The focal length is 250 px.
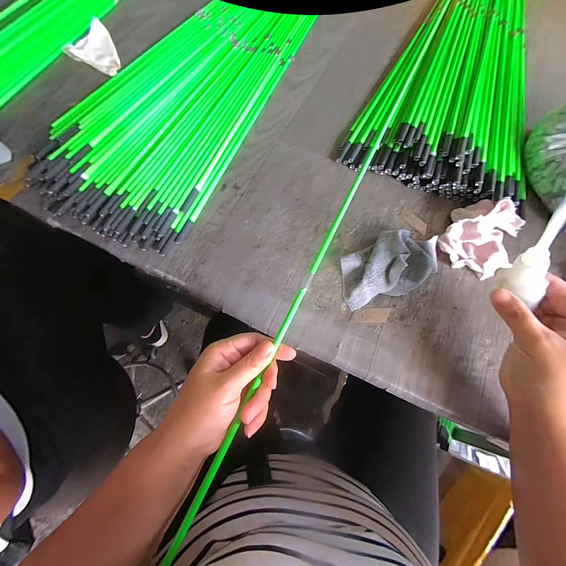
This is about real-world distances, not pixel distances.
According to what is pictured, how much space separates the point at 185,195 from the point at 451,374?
40.8cm

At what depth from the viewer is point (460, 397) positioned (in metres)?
0.279

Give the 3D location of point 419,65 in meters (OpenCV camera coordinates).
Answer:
(0.237, -0.380, 0.439)

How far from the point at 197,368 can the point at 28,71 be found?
2.235ft

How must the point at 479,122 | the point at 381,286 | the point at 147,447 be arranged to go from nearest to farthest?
the point at 147,447 → the point at 381,286 → the point at 479,122

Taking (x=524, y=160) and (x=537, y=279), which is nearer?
(x=537, y=279)

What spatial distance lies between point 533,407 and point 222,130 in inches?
20.02

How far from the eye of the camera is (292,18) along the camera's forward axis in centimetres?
50.9

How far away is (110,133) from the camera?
1.268 feet

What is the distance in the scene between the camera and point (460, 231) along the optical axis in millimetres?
326

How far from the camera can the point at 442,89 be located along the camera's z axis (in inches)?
15.62

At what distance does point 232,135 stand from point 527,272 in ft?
1.358

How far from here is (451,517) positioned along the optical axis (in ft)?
2.021

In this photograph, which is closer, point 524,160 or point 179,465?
point 179,465

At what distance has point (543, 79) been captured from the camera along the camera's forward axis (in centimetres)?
46.4

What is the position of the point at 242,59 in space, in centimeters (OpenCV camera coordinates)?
(-7.5, -41.5, 46.8)

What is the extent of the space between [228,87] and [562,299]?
1.780ft

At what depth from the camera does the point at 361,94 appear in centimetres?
44.1

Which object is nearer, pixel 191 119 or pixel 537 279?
pixel 537 279

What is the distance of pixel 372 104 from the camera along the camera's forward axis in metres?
0.426

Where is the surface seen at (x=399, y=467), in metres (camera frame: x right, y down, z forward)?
(0.211, 0.333, 0.455)

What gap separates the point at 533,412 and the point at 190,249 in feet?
1.299

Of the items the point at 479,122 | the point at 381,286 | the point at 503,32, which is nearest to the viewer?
the point at 381,286
